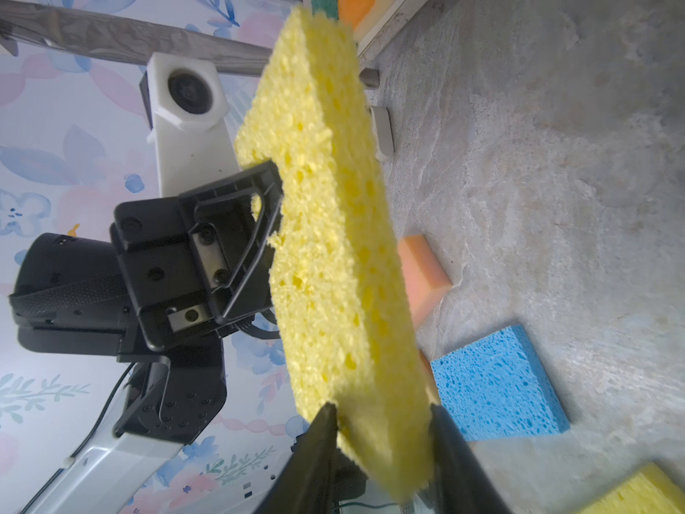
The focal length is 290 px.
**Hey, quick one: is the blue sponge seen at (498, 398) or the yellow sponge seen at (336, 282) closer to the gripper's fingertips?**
The yellow sponge

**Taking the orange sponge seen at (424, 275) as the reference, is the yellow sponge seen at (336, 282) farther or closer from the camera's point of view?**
Closer

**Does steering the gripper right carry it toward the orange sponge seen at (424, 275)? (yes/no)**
Yes

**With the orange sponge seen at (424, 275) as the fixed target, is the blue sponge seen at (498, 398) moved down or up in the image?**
Up

